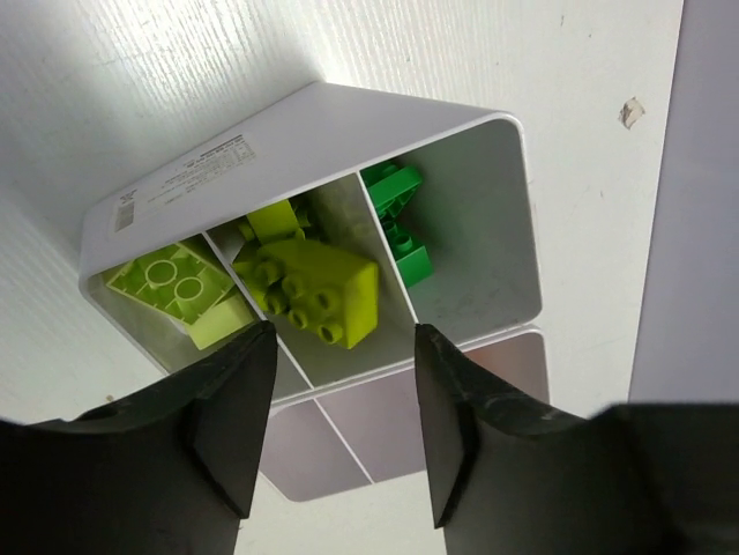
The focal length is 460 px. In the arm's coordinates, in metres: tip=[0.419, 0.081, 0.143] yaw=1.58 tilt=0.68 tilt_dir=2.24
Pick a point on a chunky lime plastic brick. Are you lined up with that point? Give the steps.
Chunky lime plastic brick: at (314, 289)
Going straight down, the gripper lands at: (308, 297)
Gap right in the picture ≈ 0.003 m
Gap up in the picture ≈ 0.002 m
Picture right, in the arm's axes = (cos(yaw), sin(yaw)) = (cos(1.58), sin(1.58)) = (-0.009, 1.000)
Picture up, in the arm's axes = (-sin(yaw), cos(yaw)) = (-1.000, -0.009)
Move = gap right · picture right + gap up · picture up = 0.003 · (-0.009, 1.000) + 0.002 · (-1.000, -0.009) = (-0.002, 0.003) m
Target = tip + move = (0.419, 0.081) + (-0.002, 0.003) = (0.417, 0.084) m
Length of the move = √((-0.002)² + 0.003²) = 0.004 m
Lined up (within 0.02 m)? 0.004 < 0.02, so yes
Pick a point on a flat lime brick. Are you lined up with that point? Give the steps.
Flat lime brick: at (173, 283)
Going straight down, the gripper lands at: (308, 297)
Gap right in the picture ≈ -0.039 m
Gap up in the picture ≈ -0.010 m, ignoring height (the point only appears above the landing spot because of the viewpoint)
Picture right, in the arm's axes = (cos(yaw), sin(yaw)) = (cos(1.58), sin(1.58)) = (-0.009, 1.000)
Picture up, in the arm's axes = (-sin(yaw), cos(yaw)) = (-1.000, -0.009)
Move = gap right · picture right + gap up · picture up = -0.039 · (-0.009, 1.000) + (-0.010) · (-1.000, -0.009) = (0.010, -0.039) m
Target = tip + move = (0.419, 0.081) + (0.010, -0.039) = (0.429, 0.042) m
Length of the move = √(0.010² + (-0.039)²) = 0.040 m
Lined up (within 0.02 m)? 0.040 ≥ 0.02, so no
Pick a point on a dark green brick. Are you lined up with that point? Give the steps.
Dark green brick: at (413, 266)
Going straight down, the gripper lands at: (308, 297)
Gap right in the picture ≈ 0.069 m
Gap up in the picture ≈ -0.016 m, ignoring height (the point only appears above the landing spot because of the viewpoint)
Picture right, in the arm's axes = (cos(yaw), sin(yaw)) = (cos(1.58), sin(1.58)) = (-0.009, 1.000)
Picture up, in the arm's axes = (-sin(yaw), cos(yaw)) = (-1.000, -0.009)
Move = gap right · picture right + gap up · picture up = 0.069 · (-0.009, 1.000) + (-0.016) · (-1.000, -0.009) = (0.015, 0.069) m
Target = tip + move = (0.419, 0.081) + (0.015, 0.069) = (0.434, 0.150) m
Length of the move = √(0.015² + 0.069²) = 0.071 m
Lined up (within 0.02 m)? 0.071 ≥ 0.02, so no
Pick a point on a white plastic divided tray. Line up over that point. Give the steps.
White plastic divided tray: at (346, 106)
Going straight down, the gripper lands at: (308, 297)
Gap right in the picture ≈ 0.040 m
Gap up in the picture ≈ 0.061 m
Picture right, in the arm's axes = (cos(yaw), sin(yaw)) = (cos(1.58), sin(1.58)) = (-0.009, 1.000)
Picture up, in the arm's axes = (-sin(yaw), cos(yaw)) = (-1.000, -0.009)
Move = gap right · picture right + gap up · picture up = 0.040 · (-0.009, 1.000) + 0.061 · (-1.000, -0.009) = (-0.061, 0.039) m
Target = tip + move = (0.419, 0.081) + (-0.061, 0.039) = (0.358, 0.120) m
Length of the move = √((-0.061)² + 0.039²) = 0.072 m
Lined up already (within 0.02 m)? 0.072 ≥ 0.02, so no
